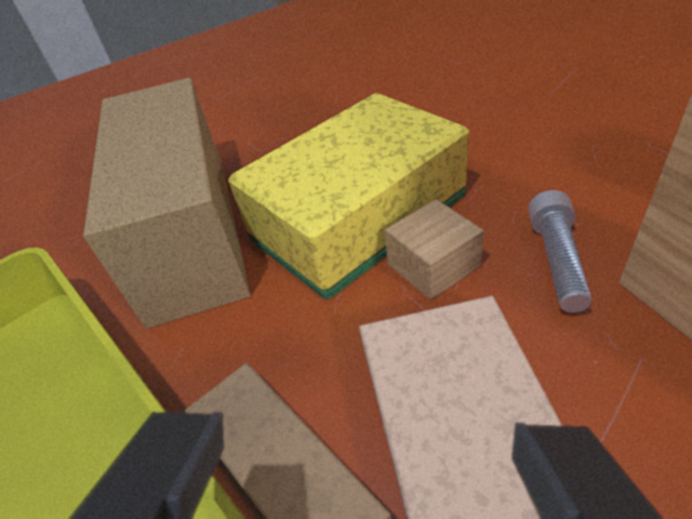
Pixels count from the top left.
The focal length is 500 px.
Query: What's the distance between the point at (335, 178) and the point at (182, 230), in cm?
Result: 6.8
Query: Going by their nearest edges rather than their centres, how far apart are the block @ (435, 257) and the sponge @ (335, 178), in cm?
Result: 0.4
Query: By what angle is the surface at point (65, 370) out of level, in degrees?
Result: 0
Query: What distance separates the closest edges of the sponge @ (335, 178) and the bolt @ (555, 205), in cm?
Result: 3.4
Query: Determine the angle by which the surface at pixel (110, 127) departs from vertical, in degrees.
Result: 90
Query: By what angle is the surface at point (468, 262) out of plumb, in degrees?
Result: 0
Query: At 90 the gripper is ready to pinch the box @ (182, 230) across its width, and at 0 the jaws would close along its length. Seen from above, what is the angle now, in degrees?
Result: 71
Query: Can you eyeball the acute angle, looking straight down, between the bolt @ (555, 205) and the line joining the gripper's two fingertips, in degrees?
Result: 86
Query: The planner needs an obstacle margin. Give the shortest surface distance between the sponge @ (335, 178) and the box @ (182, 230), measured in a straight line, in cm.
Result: 0.6
